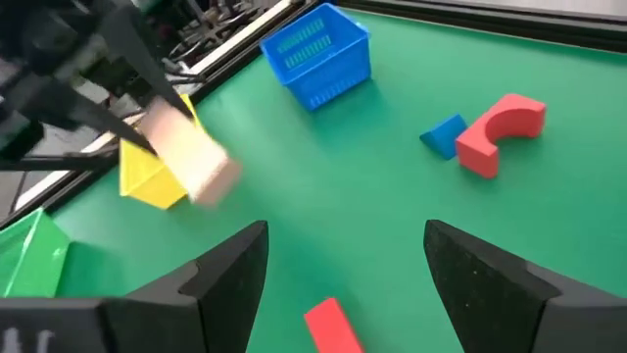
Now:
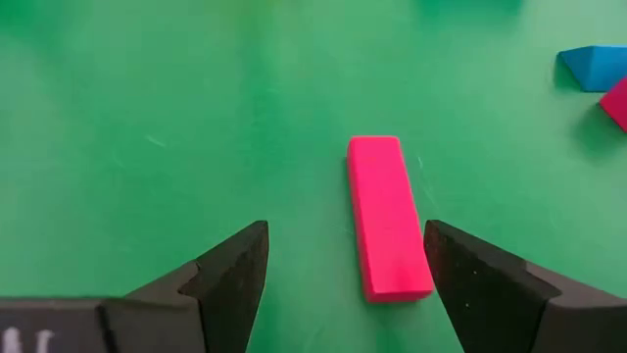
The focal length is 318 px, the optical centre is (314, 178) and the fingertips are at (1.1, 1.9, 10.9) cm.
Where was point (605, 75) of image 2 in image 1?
[447, 143]
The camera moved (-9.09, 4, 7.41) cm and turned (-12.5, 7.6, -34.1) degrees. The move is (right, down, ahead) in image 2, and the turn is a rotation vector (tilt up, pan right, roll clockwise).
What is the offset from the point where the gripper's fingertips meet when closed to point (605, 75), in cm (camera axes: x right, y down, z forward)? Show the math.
In image 1: (447, 143)
Lens distortion: small
With the camera's turn undone = (447, 143) rotated by (12.5, -7.6, 34.1) degrees = (421, 146)
Shift in x = 421 - 605 = -184 px
Pixels from centre = 421 - 314 = 107 px
Depth = (focal length × move right - pixels from centre × move ahead) / shift = (318 × (-9.09) - 107 × 7.41) / (-184) = (-2890.62 - 792.87) / (-184) = -3683.49 / (-184) = 20.0 cm
Right of the camera ≈ 18.6 cm
Down from the camera ≈ -6.6 cm
From the fingertips = (right, down, depth) - fingertips = (18.6, -6.6, 20.0) - (1.1, 1.9, 10.9) = (17.5, -8.5, 9.1) cm
Between the fingers? no
